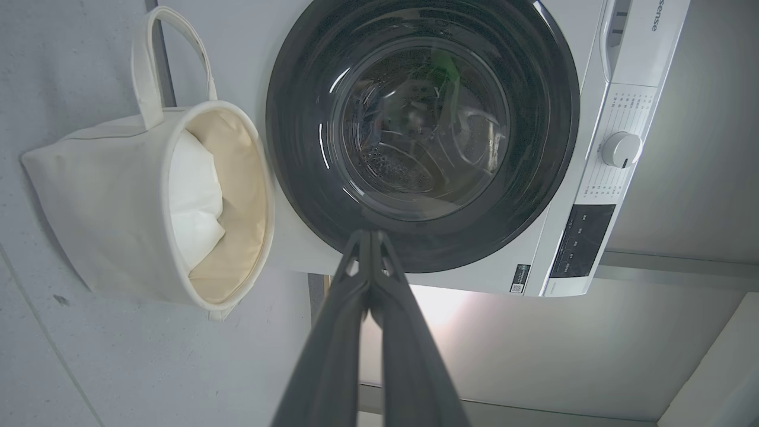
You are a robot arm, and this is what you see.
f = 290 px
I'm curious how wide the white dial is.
5.5cm.
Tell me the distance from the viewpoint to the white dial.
43.7cm.
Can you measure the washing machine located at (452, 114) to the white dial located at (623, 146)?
26.6cm.
